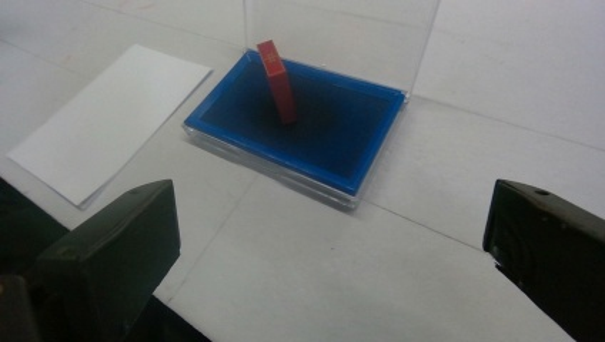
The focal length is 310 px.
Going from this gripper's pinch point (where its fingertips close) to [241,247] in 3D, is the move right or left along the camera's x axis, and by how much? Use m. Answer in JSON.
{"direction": "left", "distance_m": 0.044}

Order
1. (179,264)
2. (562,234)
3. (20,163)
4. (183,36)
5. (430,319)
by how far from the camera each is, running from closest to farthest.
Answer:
(562,234)
(430,319)
(179,264)
(20,163)
(183,36)

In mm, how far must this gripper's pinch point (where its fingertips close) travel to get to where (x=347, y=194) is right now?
69

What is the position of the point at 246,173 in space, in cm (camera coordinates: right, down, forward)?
(-3.8, 0.2, 21.0)

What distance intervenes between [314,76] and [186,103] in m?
0.11

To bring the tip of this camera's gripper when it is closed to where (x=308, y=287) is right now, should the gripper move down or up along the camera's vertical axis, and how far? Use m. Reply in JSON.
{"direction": "down", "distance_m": 0.056}

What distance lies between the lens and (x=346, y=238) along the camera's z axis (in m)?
0.18

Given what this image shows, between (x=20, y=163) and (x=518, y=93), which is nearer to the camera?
(x=518, y=93)

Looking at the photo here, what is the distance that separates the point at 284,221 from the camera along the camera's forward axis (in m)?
0.19

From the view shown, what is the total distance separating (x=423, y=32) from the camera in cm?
19.5

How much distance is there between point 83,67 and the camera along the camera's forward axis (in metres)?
0.30

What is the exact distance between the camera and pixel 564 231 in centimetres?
6.7

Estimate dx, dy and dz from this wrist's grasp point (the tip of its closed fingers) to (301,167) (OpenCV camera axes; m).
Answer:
(-0.009, -0.008, 0.076)

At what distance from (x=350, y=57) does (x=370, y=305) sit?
178 millimetres

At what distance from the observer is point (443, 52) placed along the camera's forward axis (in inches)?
9.58

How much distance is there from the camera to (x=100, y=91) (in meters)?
0.28

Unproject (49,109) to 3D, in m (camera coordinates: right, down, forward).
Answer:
(-0.228, -0.056, 0.277)

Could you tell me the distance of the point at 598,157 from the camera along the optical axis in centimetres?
18.3

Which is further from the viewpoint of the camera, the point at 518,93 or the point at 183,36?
the point at 183,36

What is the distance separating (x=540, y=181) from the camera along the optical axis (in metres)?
0.18

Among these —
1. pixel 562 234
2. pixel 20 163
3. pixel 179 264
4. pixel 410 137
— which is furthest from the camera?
pixel 20 163

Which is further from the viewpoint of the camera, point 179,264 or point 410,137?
point 410,137

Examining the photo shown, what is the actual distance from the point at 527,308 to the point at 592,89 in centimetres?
16.1

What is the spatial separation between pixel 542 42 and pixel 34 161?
40.7cm

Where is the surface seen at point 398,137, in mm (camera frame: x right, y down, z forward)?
(65, -22, 208)

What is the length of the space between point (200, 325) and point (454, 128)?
0.640ft

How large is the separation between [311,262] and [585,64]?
23.8cm
